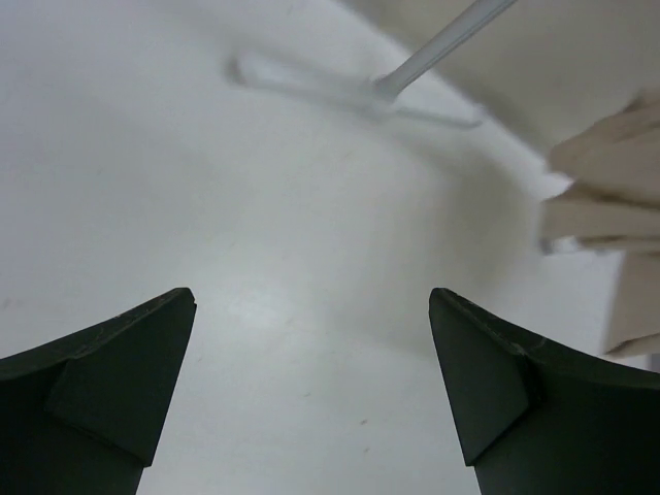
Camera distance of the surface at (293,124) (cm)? 42.9 centimeters.
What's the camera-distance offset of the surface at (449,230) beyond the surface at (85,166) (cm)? Around 18.2 centimeters deeper.
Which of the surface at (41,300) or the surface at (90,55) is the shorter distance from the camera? The closer one is the surface at (41,300).
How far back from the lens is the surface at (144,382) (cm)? Close to 11.2 centimeters.
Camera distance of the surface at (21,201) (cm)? Depth: 30.1 centimeters.
